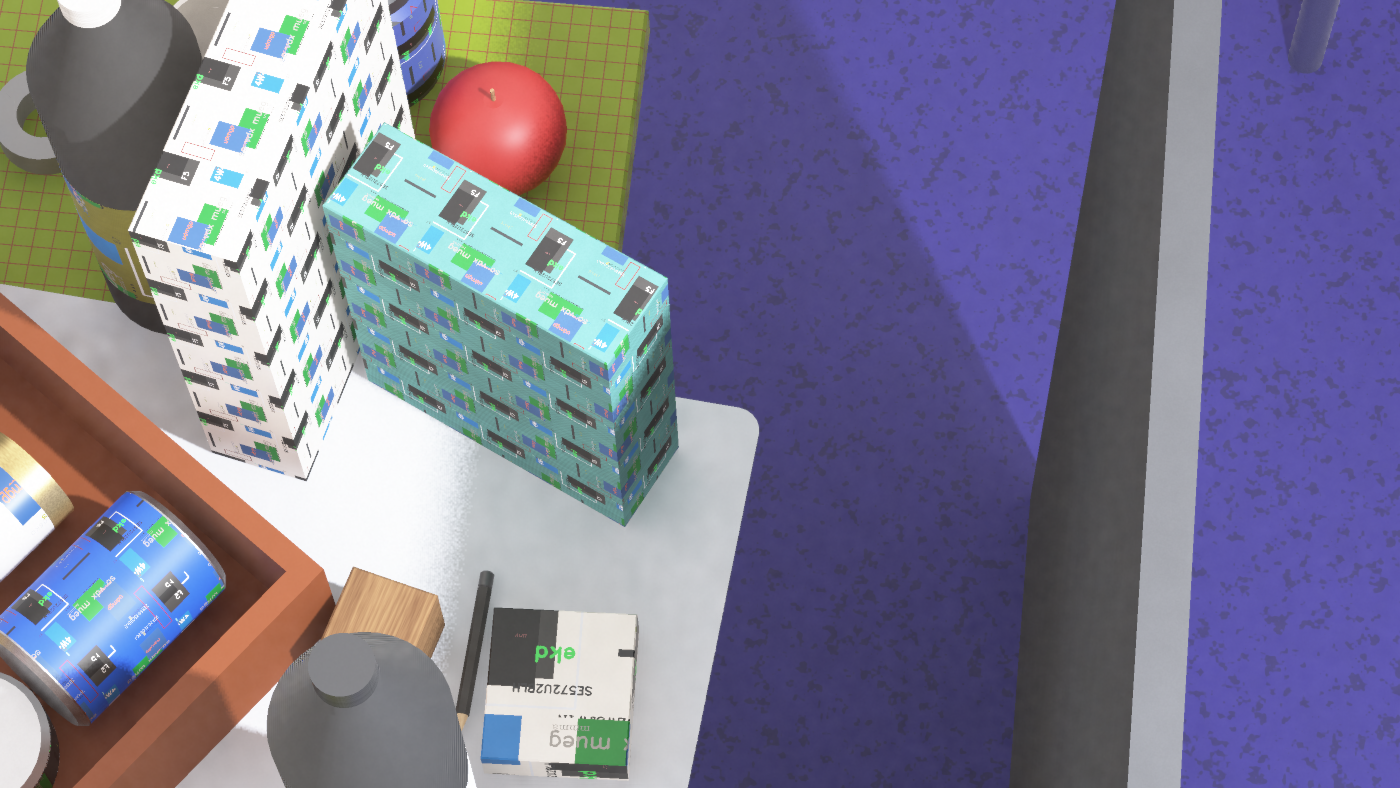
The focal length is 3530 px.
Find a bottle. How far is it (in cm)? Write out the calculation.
Location: (366, 718)
Endpoints: (268, 710), (455, 710)
Size in the image = 455 - 268 = 187 px
Actual size ≈ 8.6 cm
Distance from the camera = focal length * actual size / size in the image = 3530 * 8.6 / 187 = 162.3 cm
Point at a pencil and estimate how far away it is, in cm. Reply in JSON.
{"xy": [474, 646], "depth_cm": 189.4}
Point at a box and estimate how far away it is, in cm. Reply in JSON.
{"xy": [507, 322], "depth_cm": 176.0}
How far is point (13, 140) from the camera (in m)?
2.013
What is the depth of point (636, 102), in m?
2.038
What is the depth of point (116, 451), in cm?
193.3
